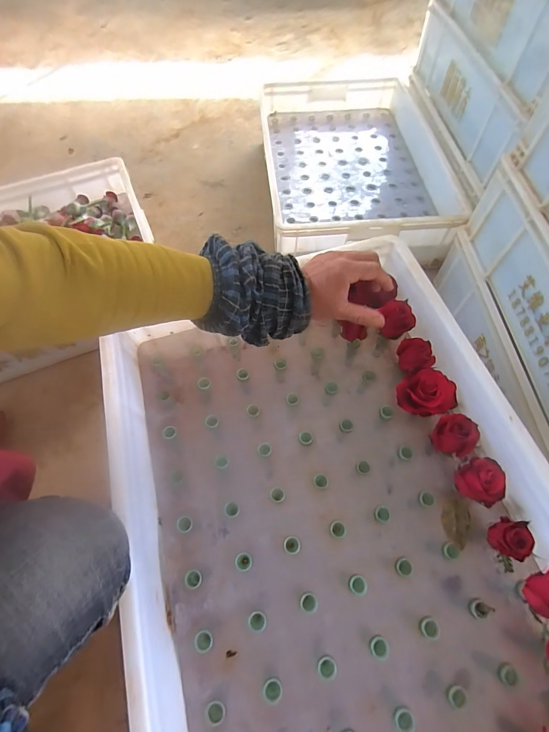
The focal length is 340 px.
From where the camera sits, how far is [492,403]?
40.0 centimetres

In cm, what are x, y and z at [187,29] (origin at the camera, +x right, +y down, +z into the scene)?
(-38.4, -148.1, 149.6)

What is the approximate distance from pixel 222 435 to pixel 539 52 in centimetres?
89.9

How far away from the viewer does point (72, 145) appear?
3.737ft

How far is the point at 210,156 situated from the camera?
110.9 centimetres

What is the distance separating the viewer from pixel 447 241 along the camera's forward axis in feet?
2.611

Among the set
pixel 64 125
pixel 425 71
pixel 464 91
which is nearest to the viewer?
pixel 464 91

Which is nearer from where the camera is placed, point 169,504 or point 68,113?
point 169,504

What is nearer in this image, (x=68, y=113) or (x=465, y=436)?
(x=465, y=436)

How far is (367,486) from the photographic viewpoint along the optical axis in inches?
18.61

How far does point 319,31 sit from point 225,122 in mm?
787

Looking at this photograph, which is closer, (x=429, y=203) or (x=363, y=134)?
(x=429, y=203)

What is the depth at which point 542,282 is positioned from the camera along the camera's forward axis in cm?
52.4

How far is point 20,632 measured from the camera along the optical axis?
7.57 inches

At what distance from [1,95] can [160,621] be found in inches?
74.30

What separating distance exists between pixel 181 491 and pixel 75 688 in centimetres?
38.9

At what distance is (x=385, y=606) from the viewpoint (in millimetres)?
425

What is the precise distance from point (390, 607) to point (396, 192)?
35.57 inches

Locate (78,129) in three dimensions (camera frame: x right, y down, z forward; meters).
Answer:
(-0.654, -0.791, 1.138)

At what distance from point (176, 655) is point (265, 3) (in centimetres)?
243.9

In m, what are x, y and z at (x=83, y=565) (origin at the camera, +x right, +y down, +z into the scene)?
(-0.125, 0.131, 0.223)

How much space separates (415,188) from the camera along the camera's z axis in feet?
2.961

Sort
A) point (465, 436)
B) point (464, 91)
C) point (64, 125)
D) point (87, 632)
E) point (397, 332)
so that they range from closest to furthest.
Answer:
point (87, 632), point (465, 436), point (397, 332), point (464, 91), point (64, 125)
